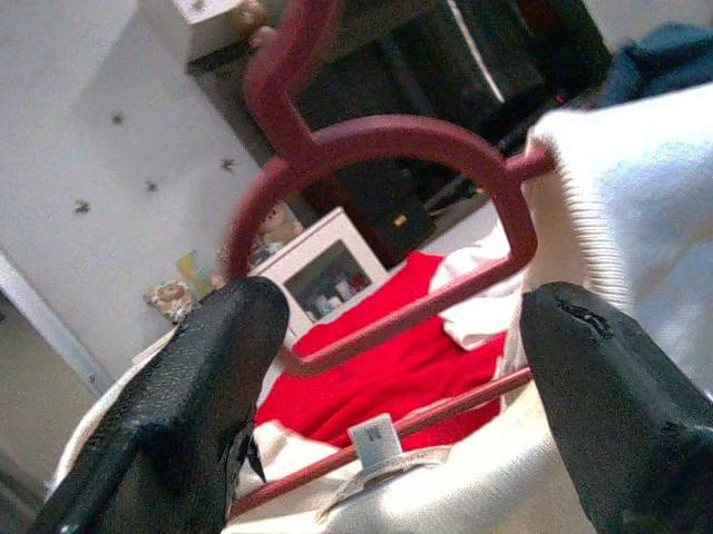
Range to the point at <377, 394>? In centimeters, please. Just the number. 47.6
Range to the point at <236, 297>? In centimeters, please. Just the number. 8.6
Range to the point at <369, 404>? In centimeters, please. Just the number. 47.2
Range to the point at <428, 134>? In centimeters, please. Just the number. 11.6
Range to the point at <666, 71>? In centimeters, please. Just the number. 57.4
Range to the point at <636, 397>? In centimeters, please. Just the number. 6.3
